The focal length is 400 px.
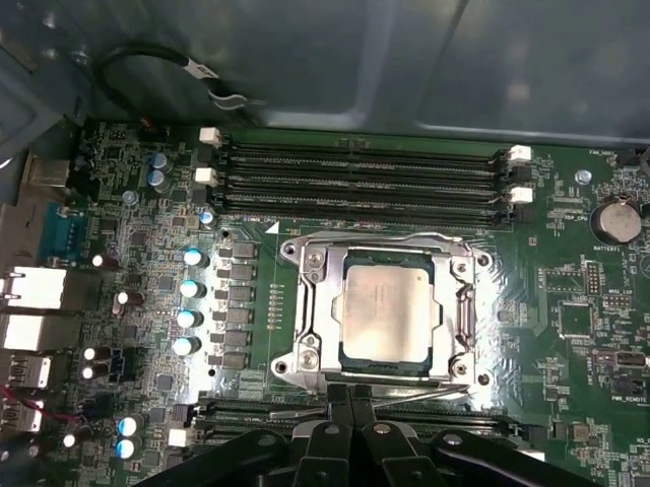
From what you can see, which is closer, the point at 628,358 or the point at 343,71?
the point at 343,71

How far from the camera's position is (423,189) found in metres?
0.201

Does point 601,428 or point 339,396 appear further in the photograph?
point 601,428

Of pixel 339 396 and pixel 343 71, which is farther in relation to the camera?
pixel 343 71

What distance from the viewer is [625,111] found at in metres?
0.176

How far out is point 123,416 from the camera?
18.3 cm

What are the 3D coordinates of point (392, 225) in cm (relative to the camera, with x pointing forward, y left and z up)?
(19.8, -3.4, 1.1)

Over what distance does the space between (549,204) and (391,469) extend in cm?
16.6

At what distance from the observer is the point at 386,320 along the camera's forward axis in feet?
0.602

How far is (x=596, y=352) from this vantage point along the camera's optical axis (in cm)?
18.9

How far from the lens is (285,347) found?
0.188 meters

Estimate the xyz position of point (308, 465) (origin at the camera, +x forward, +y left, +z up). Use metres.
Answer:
(0.090, 0.003, -0.049)

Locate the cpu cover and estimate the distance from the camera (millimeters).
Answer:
(308, 305), 188 millimeters

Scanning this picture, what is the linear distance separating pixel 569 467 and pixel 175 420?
17.6 cm

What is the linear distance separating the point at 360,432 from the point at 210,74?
0.149 meters

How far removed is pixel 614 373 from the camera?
0.615 ft

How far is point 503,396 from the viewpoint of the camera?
18.5cm

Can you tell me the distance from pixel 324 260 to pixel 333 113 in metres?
0.074
